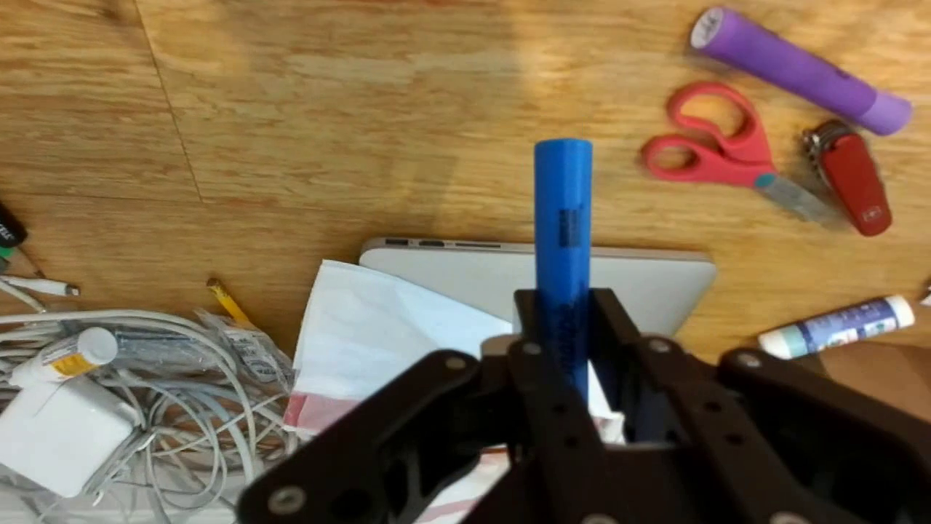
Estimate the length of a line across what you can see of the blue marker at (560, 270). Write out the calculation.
Actual size ≈ 1.6 cm
Endpoints: (536, 270), (590, 270)
Size in pixels = 590 − 536 = 54 px
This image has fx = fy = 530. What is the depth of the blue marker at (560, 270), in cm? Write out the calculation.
Distance from the camera = focal length × actual size / size in pixels = 530 × 1.6 / 54 = 15.7 cm
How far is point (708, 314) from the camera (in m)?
0.38
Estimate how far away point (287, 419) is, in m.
0.35
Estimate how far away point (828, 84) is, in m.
0.23
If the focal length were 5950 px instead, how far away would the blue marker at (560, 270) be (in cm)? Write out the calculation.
Distance from the camera = focal length × actual size / size in pixels = 5950 × 1.6 / 54 = 176.3 cm
